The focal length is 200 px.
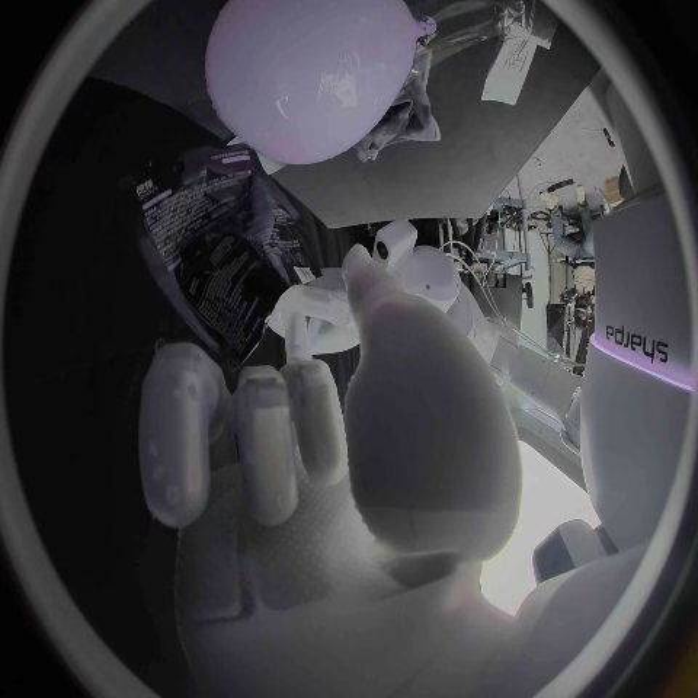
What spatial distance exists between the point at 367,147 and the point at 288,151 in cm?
22.1

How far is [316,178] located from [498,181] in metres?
0.46

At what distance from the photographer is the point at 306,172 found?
37.9cm

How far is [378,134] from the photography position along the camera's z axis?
0.816 feet

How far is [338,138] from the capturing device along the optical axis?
127mm

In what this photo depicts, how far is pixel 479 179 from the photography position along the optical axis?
351mm

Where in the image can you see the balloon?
[313,66]

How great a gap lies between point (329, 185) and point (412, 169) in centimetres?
21.0

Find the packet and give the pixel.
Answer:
(202, 247)

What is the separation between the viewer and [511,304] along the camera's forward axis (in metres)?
1.13

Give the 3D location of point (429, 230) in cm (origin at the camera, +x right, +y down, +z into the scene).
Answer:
(82.6, -91.9, 166.2)

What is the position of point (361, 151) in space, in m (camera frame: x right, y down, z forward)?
(0.032, -0.302, 0.302)

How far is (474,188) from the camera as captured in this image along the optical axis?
1.278 feet

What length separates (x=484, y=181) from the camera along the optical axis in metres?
0.35

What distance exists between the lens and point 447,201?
18.89 inches
